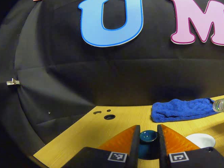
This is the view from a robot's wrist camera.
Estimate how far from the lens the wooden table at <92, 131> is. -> Approx. 14.9in.
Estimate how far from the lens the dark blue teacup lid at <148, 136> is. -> Approx. 4.4in.
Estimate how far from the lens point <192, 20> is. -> Approx. 10.8in.
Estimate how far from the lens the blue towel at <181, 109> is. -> Approx. 14.9in.
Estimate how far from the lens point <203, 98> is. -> Approx. 15.2in.
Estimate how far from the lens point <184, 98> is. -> Approx. 17.5in.
